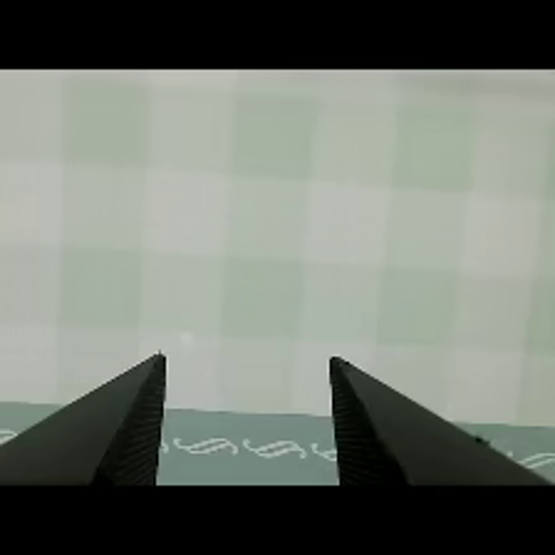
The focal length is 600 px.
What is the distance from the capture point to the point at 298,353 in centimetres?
30.4

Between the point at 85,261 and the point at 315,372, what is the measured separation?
0.422 feet

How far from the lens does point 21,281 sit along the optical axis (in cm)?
29.2

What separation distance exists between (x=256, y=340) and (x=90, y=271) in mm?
89

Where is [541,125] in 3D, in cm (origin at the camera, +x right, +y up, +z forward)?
(14.2, 8.1, 29.9)

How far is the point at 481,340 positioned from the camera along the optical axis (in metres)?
0.31

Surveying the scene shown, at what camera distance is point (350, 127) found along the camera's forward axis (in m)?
0.29

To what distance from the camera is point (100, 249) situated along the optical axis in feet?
0.96

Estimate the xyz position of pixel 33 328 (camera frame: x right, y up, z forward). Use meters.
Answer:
(-0.112, -0.020, 0.295)

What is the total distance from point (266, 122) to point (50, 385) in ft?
0.56

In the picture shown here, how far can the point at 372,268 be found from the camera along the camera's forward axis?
0.30 m

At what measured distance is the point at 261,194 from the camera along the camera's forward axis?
295mm

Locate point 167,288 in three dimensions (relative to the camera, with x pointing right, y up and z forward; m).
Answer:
(-0.046, -0.001, 0.297)

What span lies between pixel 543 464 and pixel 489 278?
0.11 meters

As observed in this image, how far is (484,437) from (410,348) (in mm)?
64

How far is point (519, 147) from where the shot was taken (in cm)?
29.9

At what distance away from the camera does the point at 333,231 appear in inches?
11.75

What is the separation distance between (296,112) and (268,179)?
0.115 ft
